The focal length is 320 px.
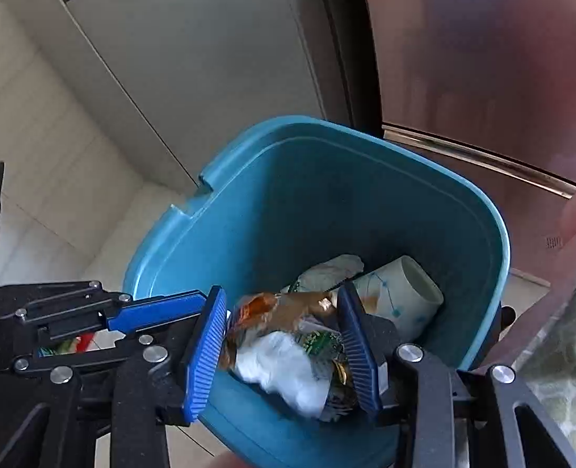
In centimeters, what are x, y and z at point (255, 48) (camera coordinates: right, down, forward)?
(-4.1, -24.1, 36.7)

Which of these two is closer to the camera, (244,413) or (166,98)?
(244,413)

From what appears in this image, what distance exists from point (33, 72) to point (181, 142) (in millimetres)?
631

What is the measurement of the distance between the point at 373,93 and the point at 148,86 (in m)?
0.46

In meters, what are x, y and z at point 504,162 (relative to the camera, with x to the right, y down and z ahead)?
(0.341, -0.106, 0.413)

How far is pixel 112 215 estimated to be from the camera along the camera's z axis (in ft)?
3.93

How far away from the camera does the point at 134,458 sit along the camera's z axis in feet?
0.14

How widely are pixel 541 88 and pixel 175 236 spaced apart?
43.6 centimetres

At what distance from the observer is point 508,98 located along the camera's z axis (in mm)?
322

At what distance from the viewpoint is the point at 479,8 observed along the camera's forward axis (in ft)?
0.80

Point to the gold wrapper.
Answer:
(277, 309)

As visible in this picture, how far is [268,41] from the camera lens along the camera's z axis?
1.140 feet

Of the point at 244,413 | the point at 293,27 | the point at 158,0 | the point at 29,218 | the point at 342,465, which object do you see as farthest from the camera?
the point at 29,218

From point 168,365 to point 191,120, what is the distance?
644 mm

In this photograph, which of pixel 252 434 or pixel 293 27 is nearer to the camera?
pixel 252 434

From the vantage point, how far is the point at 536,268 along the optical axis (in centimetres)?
57.2

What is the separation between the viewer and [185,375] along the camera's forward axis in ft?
0.23

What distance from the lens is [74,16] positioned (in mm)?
445
